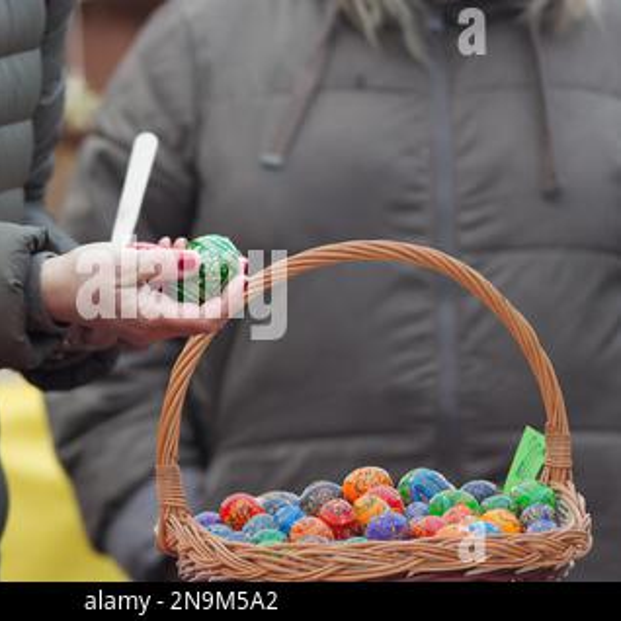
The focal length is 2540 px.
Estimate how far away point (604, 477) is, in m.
3.012
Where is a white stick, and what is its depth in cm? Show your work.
Location: (135, 188)
Edge pixels: (120, 245), (149, 133)
Apparent size = √((149 - 120)² + (245 - 133)²) = 116 px
Actual size ≈ 9.9 cm
Distance = focal length · actual size / apparent size = 2540 · 9.9 / 116 = 216.8 cm
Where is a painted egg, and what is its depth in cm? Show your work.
Location: (209, 270)
Edge pixels: (188, 301), (229, 241)
Apparent size = √((229 - 188)² + (301 - 241)²) = 73 px
Actual size ≈ 6.2 cm
Distance = focal length · actual size / apparent size = 2540 · 6.2 / 73 = 215.7 cm
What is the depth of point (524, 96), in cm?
309.1
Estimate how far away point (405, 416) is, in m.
3.010
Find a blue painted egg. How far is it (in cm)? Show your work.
Location: (422, 485)
Edge pixels: (399, 489), (448, 481)
Apparent size = √((448 - 399)² + (489 - 481)²) = 50 px
Actual size ≈ 4.5 cm
Distance = focal length · actual size / apparent size = 2540 · 4.5 / 50 = 228.6 cm
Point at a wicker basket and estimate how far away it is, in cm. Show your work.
Location: (375, 555)
Edge pixels: (157, 485), (571, 457)
Apparent size = √((571 - 157)² + (485 - 457)²) = 415 px
Actual size ≈ 34.8 cm
Distance = focal length · actual size / apparent size = 2540 · 34.8 / 415 = 213.0 cm
